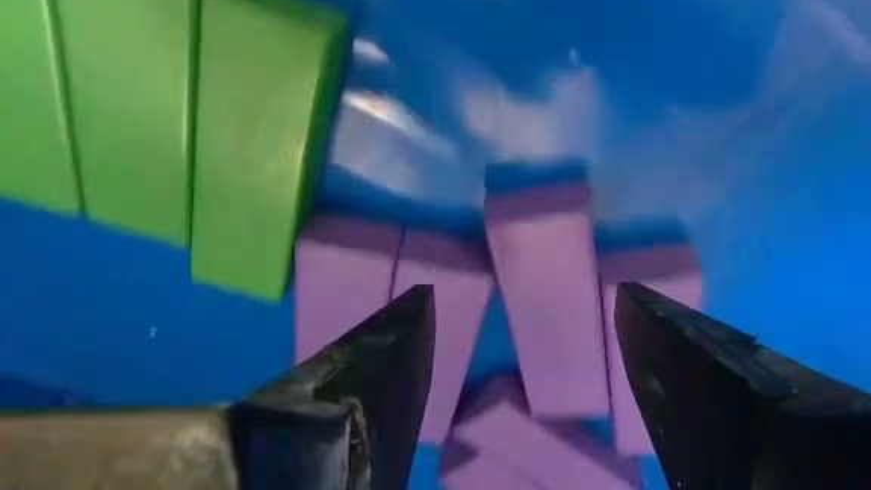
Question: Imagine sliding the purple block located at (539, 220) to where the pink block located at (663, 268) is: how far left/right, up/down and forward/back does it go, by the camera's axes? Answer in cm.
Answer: Right: 3.4 centimetres, down: 1.3 centimetres, forward: 0.8 centimetres.

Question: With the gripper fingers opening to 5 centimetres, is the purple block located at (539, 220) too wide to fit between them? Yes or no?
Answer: No.

